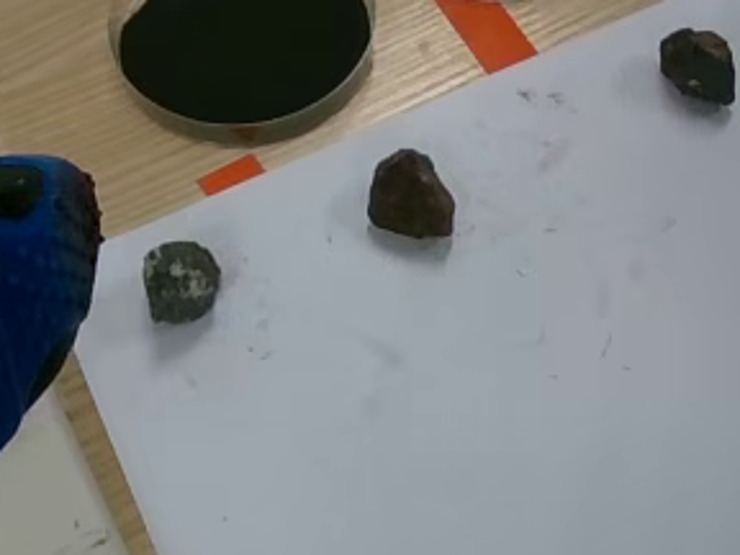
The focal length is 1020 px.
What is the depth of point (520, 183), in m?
0.323
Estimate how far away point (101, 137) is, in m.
0.325
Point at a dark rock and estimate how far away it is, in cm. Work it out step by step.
Pixel: (409, 201)
Edges: (411, 150), (411, 235)
Apparent size = 235 - 150 = 85 px
Actual size ~ 2.5 cm
Depth = focal length * actual size / apparent size = 1020 * 2.5 / 85 = 30.0 cm
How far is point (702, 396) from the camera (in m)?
0.291
